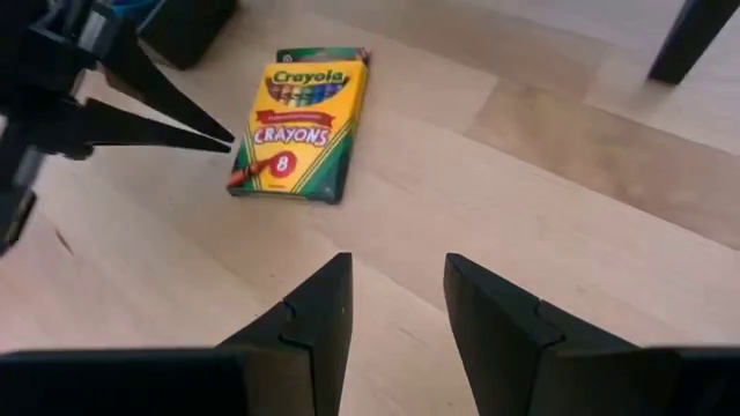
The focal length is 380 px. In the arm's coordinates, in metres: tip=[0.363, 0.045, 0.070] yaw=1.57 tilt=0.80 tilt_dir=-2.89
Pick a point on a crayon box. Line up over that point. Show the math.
Crayon box: at (291, 163)
Spot straight below the gripper: (433, 311)
Offset right in the picture: about -0.078 m
Offset up in the picture: about 0.087 m
Picture right, in the arm's axes = (cos(yaw), sin(yaw)) = (cos(1.57), sin(1.57)) = (0.001, 1.000)
Picture up, in the arm's axes = (-sin(yaw), cos(yaw)) = (-1.000, 0.001)
Move = offset right * picture right + offset up * picture up = -0.078 * (0.001, 1.000) + 0.087 * (-1.000, 0.001) = (-0.087, -0.078) m
Goal = tip + move = (0.363, 0.045) + (-0.087, -0.078) = (0.276, -0.033) m
Length of the move = sqrt((-0.087)^2 + (-0.078)^2) = 0.117 m
Already lined up (within 0.02 m)? 0.117 >= 0.02, so no
